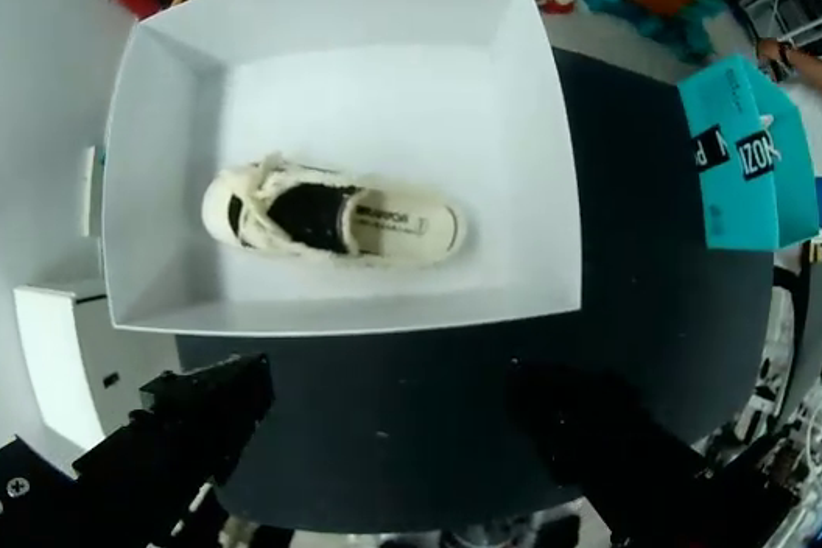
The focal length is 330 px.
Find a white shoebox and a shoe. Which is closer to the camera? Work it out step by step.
White shoebox: at (394, 72), depth: about 33.9 cm
Shoe: at (276, 206), depth: about 27.7 cm
Depths: 27.7 < 33.9
Closer: shoe
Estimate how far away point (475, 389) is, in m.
0.349
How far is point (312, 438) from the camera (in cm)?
34.5
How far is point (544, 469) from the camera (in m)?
0.356
